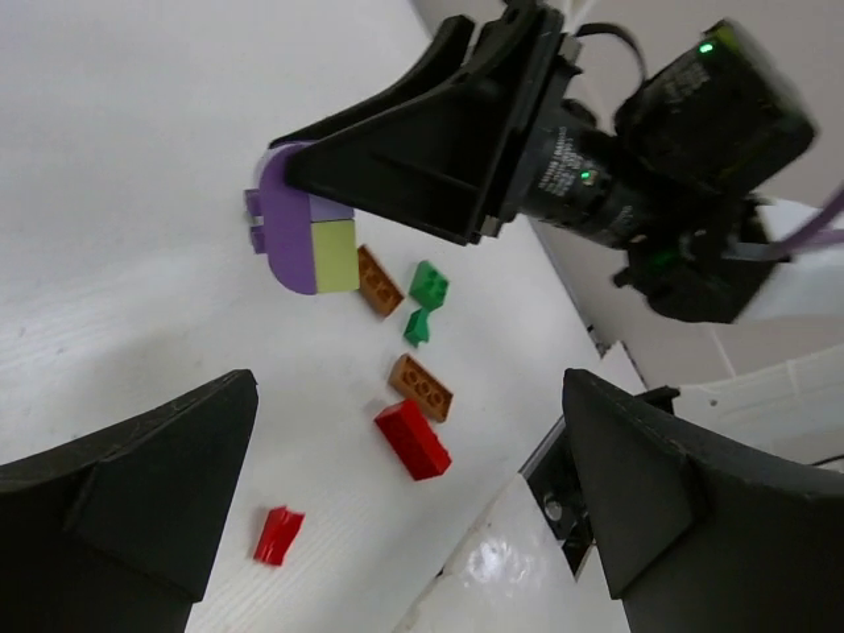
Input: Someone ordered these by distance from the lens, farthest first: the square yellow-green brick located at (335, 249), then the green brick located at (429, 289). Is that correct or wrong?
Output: wrong
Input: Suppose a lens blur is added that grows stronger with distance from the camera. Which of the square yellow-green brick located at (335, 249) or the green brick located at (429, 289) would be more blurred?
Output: the green brick
